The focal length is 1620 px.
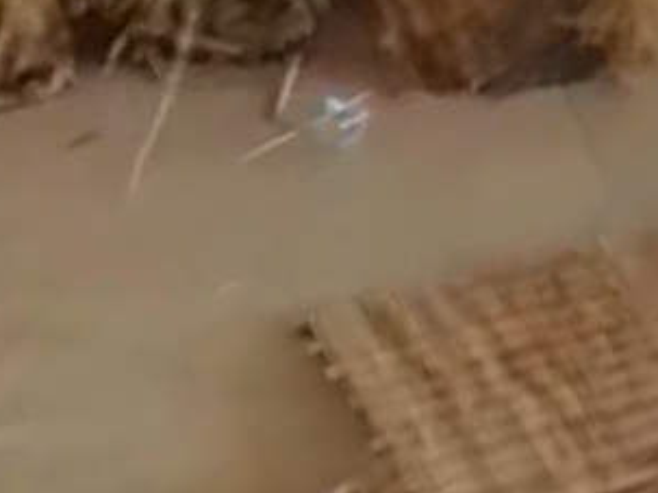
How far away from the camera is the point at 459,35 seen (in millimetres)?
1633

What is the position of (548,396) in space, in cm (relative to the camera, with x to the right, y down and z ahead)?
(17.2, 11.8, 126.1)

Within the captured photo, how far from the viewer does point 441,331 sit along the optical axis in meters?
1.31

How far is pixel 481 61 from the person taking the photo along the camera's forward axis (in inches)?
64.89

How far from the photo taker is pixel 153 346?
1.34 metres

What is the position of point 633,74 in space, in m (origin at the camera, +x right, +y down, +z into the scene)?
(0.312, -0.177, 1.651)

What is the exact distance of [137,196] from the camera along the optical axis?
150.4 centimetres

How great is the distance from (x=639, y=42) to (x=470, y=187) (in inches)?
9.61

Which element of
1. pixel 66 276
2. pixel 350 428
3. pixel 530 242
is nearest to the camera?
pixel 350 428

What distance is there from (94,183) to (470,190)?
1.167ft

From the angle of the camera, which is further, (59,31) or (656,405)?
(59,31)

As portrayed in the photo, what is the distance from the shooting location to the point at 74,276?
139.4cm

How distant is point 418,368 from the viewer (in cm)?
128.4

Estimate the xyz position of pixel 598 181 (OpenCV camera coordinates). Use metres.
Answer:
(0.265, -0.064, 1.583)

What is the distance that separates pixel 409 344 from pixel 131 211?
323 millimetres

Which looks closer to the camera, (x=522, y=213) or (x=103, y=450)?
(x=103, y=450)

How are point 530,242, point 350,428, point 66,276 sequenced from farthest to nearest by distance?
point 530,242, point 66,276, point 350,428

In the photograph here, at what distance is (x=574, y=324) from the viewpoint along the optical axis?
4.341 feet

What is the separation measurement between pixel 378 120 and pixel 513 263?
26.9 cm

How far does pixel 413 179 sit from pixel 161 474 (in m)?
0.46

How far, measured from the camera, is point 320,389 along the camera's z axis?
1.28 meters

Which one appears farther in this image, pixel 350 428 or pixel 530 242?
pixel 530 242

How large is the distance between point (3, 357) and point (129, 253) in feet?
0.53
